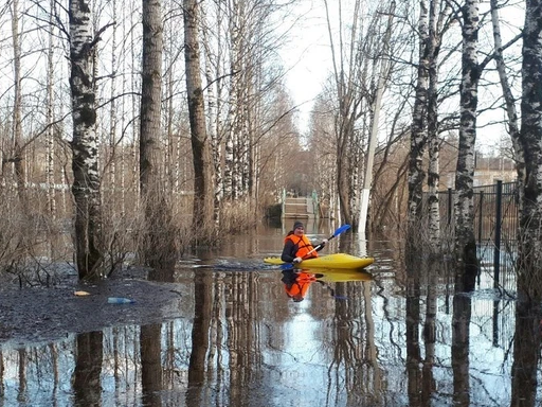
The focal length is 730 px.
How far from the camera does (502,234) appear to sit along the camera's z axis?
14619 millimetres

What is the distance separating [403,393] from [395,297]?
20.2 ft

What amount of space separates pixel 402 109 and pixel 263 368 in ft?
75.0

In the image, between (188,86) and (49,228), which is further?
(188,86)

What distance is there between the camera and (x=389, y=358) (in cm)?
708

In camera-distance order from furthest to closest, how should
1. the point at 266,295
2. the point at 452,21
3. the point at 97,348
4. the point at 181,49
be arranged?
the point at 181,49, the point at 452,21, the point at 266,295, the point at 97,348

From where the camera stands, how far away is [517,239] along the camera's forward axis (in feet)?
33.2

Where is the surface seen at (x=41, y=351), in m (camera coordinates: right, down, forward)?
(-2.23, 1.45, 7.32)

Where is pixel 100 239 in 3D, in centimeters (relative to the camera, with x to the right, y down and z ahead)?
(-275, 59, 1221)

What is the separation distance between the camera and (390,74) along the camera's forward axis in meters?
24.9

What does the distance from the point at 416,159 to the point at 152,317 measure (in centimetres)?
1401

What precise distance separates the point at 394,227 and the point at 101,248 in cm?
1841

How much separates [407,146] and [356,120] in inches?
285

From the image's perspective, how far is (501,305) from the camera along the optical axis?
10.8 metres

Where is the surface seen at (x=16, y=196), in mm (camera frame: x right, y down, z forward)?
(-3694, -76, 11208)

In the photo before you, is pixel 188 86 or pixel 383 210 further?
pixel 383 210

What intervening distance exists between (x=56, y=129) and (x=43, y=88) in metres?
2.60

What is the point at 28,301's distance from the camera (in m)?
10.1

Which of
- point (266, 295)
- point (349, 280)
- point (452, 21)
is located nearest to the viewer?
point (266, 295)

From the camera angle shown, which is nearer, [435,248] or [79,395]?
[79,395]

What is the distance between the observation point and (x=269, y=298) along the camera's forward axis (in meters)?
11.9

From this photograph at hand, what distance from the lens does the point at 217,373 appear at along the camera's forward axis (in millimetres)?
6431

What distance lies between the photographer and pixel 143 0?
14790mm
